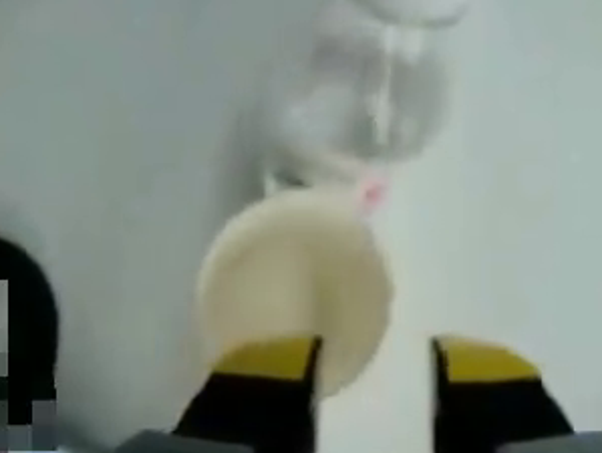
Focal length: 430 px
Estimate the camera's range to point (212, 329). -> It's about 5.6 in away.
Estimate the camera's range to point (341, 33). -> It's about 3.7 in away.
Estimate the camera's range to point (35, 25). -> It's about 9.6 in away.
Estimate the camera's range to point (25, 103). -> It's about 9.0 in away.
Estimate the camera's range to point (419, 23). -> It's about 3.2 in away.
